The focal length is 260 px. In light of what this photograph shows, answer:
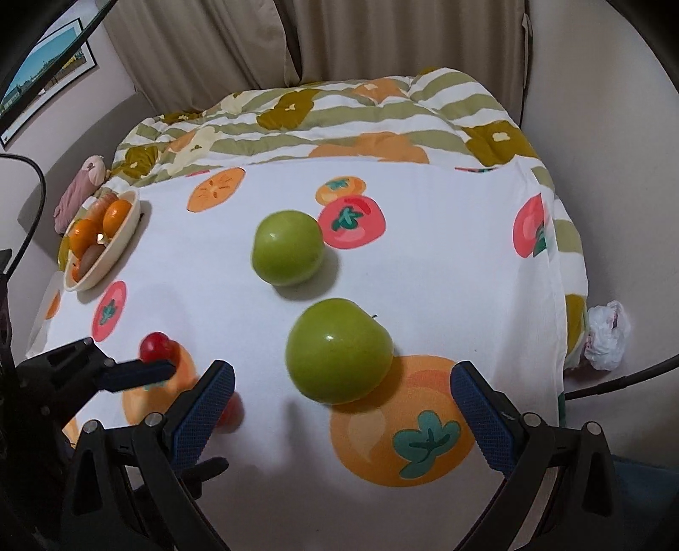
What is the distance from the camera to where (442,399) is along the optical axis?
136mm

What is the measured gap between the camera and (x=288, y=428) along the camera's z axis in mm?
142

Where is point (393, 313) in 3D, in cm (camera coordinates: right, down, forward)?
(3.5, 1.5, 16.9)

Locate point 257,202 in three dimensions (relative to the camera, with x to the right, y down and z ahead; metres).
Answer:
(-0.087, -0.092, 0.253)

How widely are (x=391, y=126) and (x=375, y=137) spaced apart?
0.204 ft

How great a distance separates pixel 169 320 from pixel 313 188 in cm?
18.7

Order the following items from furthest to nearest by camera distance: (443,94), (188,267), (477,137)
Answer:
(443,94), (477,137), (188,267)

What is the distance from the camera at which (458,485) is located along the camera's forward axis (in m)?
0.11

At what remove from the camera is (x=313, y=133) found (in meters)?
0.65

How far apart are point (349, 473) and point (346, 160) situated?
0.29 m

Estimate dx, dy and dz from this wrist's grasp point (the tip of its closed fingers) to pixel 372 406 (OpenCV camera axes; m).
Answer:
(0.018, 0.032, 0.012)

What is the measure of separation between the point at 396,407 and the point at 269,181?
0.26 m

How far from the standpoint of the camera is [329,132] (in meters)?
0.63

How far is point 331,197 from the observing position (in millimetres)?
235

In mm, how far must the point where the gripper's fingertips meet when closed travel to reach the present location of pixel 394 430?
54

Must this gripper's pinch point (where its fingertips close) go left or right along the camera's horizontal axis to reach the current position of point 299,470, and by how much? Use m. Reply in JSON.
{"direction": "left", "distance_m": 0.025}

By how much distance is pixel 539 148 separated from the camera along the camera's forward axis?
0.70 meters

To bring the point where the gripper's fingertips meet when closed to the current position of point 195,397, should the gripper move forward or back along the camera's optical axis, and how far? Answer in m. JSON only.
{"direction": "back", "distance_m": 0.051}

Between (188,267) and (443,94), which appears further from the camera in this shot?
(443,94)

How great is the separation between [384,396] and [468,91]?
92.4cm

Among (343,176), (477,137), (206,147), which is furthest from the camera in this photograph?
(206,147)

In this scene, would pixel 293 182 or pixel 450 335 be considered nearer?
pixel 450 335

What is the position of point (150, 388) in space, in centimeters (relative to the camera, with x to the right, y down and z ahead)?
(-16.2, 8.5, 16.6)

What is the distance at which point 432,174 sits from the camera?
0.23m

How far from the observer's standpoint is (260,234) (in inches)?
6.42

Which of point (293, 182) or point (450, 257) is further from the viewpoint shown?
point (293, 182)

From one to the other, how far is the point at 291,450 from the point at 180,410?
89 mm
